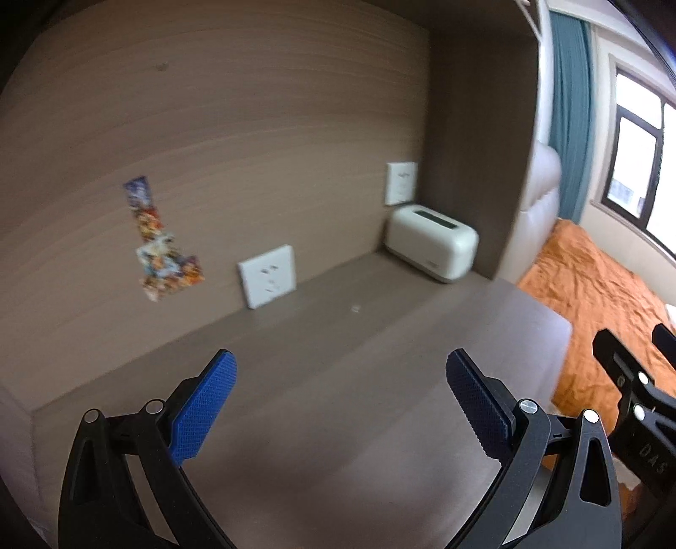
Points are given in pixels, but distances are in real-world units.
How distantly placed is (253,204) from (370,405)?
29.6 centimetres

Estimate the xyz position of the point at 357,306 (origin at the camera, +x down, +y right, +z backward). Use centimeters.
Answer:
(3.8, 3.1, -41.8)

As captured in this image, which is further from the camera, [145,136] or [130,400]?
[130,400]

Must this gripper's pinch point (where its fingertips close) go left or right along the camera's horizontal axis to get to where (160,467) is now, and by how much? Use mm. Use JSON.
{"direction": "left", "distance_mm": 44}

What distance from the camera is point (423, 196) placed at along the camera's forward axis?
539mm

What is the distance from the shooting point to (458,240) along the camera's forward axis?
0.422 metres

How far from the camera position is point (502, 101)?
0.302 metres

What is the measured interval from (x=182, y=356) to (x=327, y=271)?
11.71 inches

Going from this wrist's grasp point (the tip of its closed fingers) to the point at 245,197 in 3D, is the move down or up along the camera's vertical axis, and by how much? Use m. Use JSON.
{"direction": "up", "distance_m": 0.148}

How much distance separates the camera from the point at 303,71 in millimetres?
259

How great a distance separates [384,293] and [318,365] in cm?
18.2

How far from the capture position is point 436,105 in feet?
1.347

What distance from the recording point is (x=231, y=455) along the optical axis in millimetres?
219

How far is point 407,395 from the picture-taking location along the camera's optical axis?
11.43 inches

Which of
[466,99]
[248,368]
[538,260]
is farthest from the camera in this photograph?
[538,260]

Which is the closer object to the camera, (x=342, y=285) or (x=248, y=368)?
(x=248, y=368)

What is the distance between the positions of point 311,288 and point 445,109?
1.454 ft

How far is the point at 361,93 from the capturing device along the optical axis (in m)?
0.331

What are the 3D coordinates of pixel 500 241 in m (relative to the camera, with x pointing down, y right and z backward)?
(-0.081, 0.318, -0.434)

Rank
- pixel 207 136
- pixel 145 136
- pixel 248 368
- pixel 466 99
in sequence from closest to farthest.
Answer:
pixel 145 136, pixel 207 136, pixel 248 368, pixel 466 99

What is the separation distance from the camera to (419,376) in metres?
0.311

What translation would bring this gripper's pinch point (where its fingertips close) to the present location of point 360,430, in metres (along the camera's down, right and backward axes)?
(0.129, 0.024, -0.124)

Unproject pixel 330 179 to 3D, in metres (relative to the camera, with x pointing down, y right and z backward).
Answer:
(-0.163, -0.013, -0.388)

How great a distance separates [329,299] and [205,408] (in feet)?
1.170

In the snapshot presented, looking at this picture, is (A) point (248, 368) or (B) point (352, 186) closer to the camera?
(A) point (248, 368)

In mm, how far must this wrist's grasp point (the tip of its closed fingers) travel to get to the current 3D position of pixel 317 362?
214

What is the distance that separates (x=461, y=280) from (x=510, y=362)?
0.205 meters
